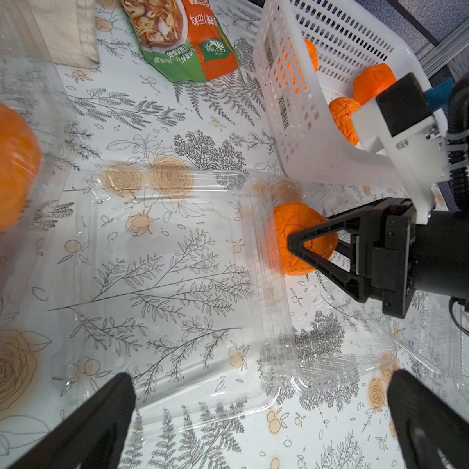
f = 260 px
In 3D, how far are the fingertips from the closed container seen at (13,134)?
158 millimeters, roughly.

